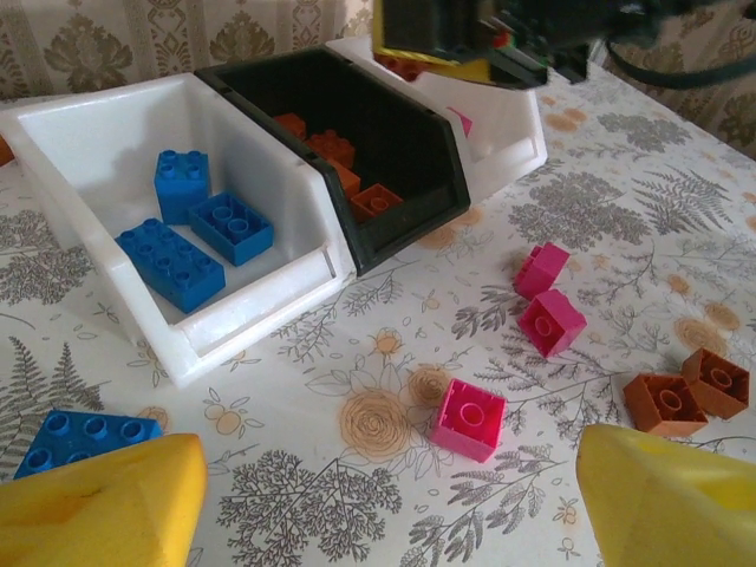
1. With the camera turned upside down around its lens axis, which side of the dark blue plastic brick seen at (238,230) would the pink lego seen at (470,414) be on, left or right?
Left.
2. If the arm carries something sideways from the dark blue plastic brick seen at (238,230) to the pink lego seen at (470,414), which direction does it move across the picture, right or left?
Right.
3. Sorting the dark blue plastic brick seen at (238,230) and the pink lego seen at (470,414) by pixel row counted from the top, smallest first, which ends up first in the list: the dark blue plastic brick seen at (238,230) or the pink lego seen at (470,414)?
The dark blue plastic brick.
